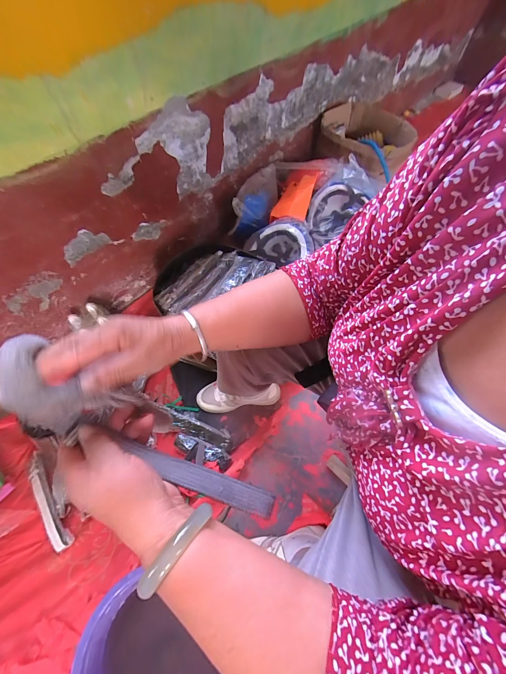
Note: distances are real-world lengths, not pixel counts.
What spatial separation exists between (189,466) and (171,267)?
28.81 inches

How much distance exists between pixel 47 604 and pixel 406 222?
994 millimetres

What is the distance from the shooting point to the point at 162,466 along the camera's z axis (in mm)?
258

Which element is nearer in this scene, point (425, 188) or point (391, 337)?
point (425, 188)

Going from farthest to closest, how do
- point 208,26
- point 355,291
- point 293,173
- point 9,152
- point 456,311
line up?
point 293,173 > point 208,26 > point 9,152 > point 355,291 > point 456,311

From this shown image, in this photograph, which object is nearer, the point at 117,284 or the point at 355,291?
the point at 355,291

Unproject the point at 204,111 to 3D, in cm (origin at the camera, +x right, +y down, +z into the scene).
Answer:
(-14.5, -67.1, 80.4)

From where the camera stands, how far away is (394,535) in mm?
243

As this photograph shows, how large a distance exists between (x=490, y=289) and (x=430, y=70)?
2313mm

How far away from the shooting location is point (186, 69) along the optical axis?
0.702 metres

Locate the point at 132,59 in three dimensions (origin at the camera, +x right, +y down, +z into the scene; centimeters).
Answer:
(-27.4, -63.1, 61.3)

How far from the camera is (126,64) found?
62.7 cm

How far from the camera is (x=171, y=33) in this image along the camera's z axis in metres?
0.597

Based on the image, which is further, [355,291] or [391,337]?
[355,291]

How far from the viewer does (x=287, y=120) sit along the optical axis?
1058mm

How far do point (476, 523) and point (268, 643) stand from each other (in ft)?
0.535

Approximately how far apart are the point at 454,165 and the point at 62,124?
31.27 inches

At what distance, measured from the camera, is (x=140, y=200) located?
819 mm

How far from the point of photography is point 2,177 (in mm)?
579

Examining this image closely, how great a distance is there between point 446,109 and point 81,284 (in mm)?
2463

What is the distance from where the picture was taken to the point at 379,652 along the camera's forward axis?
0.624ft

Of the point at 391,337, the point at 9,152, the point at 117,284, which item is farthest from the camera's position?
the point at 117,284

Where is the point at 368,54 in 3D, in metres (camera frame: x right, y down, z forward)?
(0.492, -1.202, 1.149)
